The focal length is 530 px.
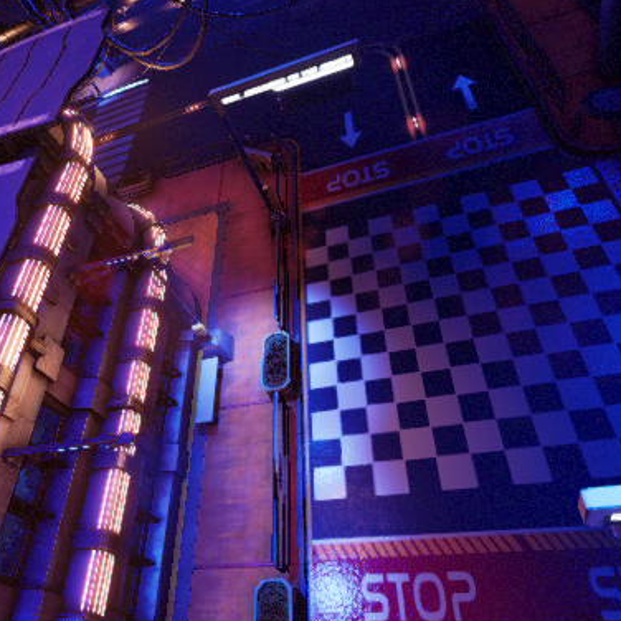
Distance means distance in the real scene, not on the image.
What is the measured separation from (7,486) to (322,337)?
1152 centimetres

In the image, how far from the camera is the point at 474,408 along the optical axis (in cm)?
1676

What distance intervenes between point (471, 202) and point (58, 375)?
53.0 feet

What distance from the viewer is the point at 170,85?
35549mm

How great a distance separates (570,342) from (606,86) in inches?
472

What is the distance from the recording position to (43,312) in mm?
12548

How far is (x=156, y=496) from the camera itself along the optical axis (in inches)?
668

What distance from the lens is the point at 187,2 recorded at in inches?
655

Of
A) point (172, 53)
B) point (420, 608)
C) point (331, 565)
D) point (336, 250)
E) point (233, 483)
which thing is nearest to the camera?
point (420, 608)

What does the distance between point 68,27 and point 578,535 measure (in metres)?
16.6

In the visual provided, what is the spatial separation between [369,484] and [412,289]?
7020mm

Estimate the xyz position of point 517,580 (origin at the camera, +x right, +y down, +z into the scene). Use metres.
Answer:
(4.84, 6.39, 14.20)

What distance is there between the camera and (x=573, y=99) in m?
22.4

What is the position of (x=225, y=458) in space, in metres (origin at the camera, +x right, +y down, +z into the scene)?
(-2.94, 4.82, 17.91)

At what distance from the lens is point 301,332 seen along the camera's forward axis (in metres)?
20.1

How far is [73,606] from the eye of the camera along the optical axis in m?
11.6

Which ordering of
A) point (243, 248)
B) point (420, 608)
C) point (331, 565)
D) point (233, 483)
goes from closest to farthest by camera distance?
point (420, 608), point (331, 565), point (233, 483), point (243, 248)

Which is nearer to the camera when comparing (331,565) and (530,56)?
(331,565)

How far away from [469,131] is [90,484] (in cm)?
2030

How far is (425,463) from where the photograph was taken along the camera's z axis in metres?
16.3

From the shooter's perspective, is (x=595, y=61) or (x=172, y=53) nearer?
(x=595, y=61)

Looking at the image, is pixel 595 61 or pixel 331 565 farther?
pixel 595 61

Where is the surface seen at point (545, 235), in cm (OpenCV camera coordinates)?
(803, -274, 1942)
